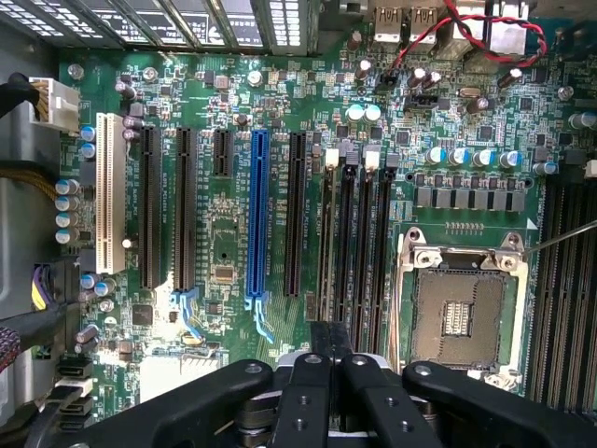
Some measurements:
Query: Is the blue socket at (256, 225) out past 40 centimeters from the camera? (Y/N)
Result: N
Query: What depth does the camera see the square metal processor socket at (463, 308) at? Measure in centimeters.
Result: approx. 20.8 centimeters
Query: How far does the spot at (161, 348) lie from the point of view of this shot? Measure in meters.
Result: approx. 0.214 meters
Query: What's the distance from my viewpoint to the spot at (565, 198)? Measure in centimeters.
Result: approx. 20.1 centimeters
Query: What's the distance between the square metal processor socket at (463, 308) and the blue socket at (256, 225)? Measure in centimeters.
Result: approx. 12.6 centimeters
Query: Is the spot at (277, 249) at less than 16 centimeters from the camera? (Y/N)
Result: N
